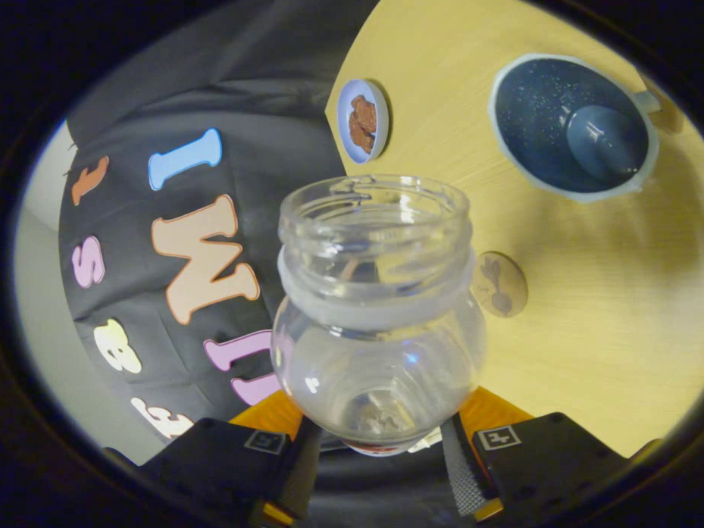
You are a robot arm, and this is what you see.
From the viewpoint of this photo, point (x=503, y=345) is 25.8 cm away.
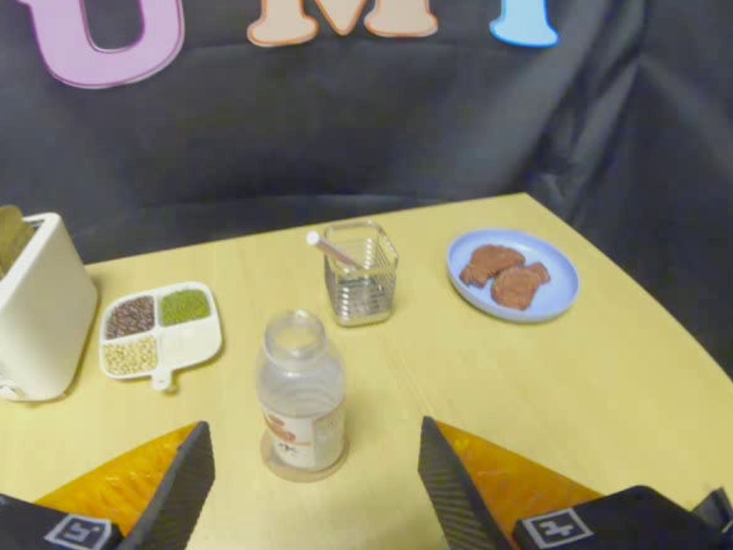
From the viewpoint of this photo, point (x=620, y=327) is 51.3 cm away.
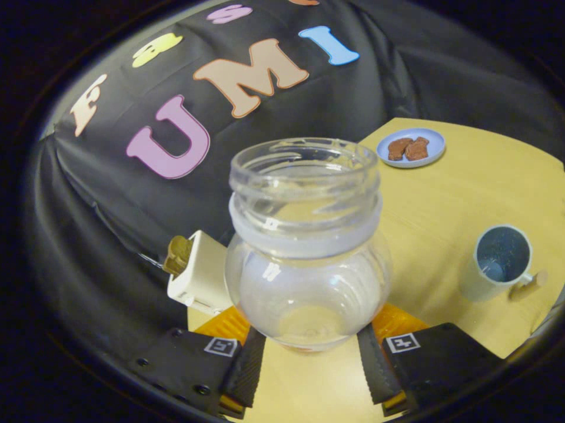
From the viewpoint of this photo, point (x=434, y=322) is 14.8 cm away.
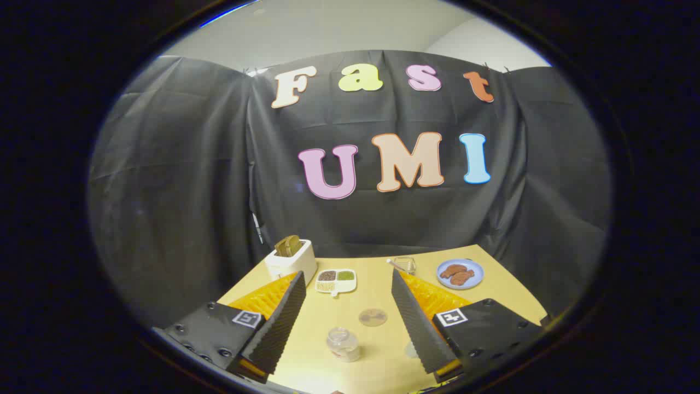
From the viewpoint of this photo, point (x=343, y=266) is 74.5 cm away.
